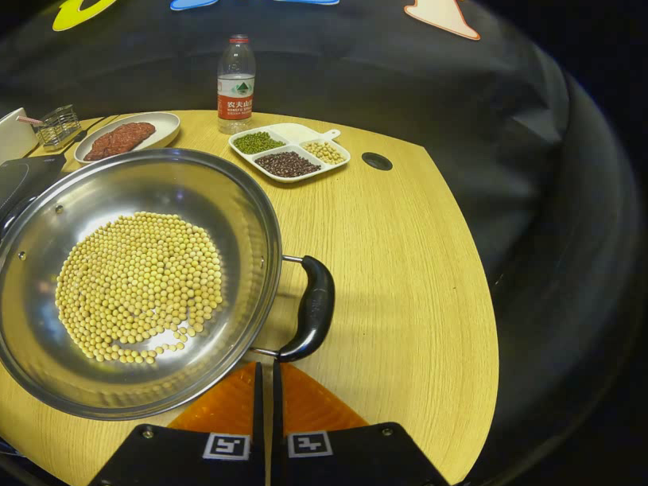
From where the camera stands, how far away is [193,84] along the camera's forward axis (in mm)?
418

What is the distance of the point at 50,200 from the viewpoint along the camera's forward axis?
14.6 centimetres

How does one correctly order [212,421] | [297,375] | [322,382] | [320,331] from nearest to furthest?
1. [212,421]
2. [297,375]
3. [320,331]
4. [322,382]

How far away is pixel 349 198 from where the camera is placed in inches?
13.08

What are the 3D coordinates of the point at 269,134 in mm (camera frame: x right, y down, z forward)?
(-84, -213, 399)

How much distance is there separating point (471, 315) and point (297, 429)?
0.844ft

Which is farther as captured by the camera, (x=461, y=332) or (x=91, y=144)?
(x=91, y=144)

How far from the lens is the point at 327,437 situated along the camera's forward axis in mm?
62

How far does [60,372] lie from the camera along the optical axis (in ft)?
0.275

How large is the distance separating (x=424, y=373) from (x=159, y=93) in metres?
0.749

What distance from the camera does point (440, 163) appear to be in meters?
0.551

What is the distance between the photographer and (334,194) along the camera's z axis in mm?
332

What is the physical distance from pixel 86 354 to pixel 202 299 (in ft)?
0.382

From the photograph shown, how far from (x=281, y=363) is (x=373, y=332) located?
108 mm

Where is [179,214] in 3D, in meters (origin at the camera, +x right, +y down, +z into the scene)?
(-0.141, -0.035, 0.223)

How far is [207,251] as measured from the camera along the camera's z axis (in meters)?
0.208

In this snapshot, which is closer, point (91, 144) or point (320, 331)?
point (320, 331)
